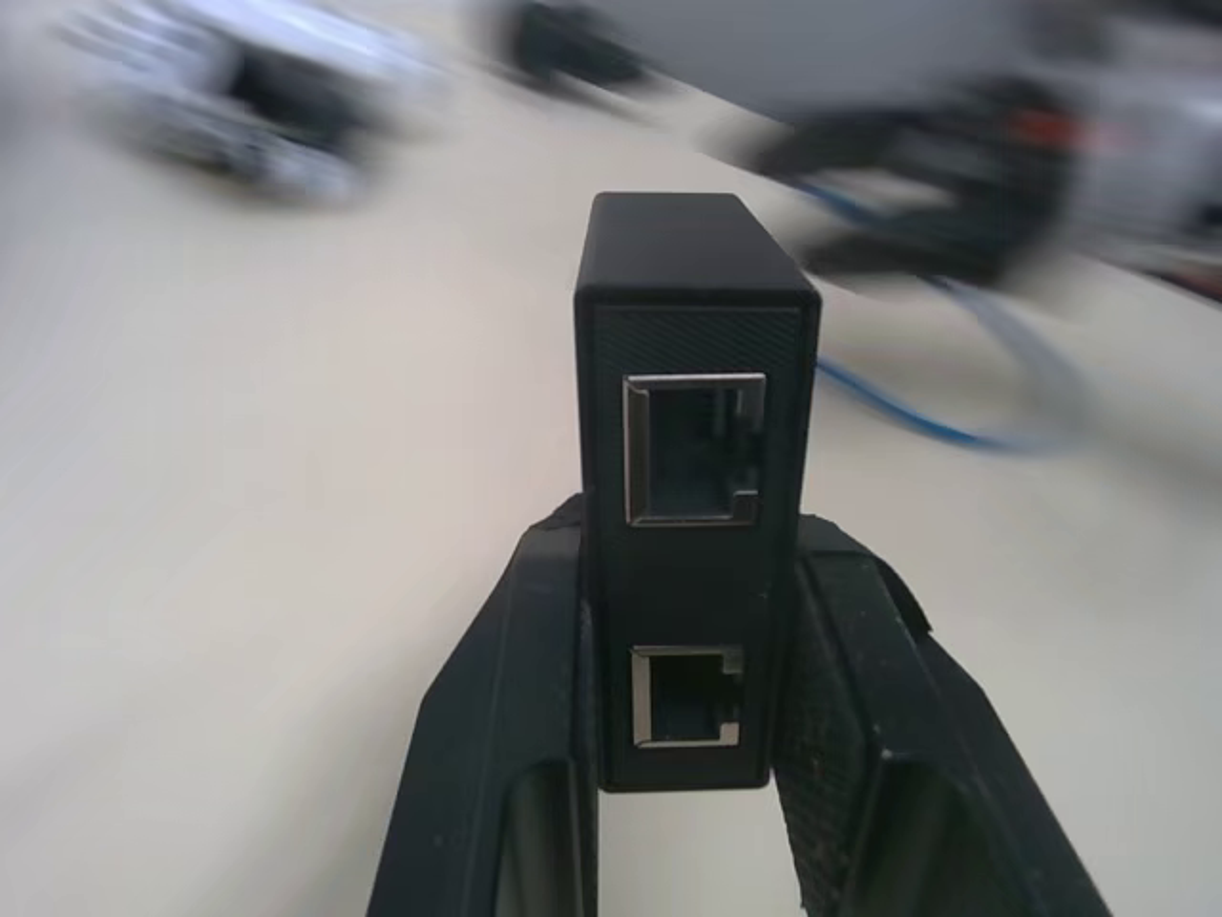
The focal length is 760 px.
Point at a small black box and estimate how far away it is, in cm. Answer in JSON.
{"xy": [697, 316], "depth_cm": 6.6}
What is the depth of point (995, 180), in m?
0.229
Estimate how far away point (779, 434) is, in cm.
6.9
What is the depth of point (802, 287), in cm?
6.7
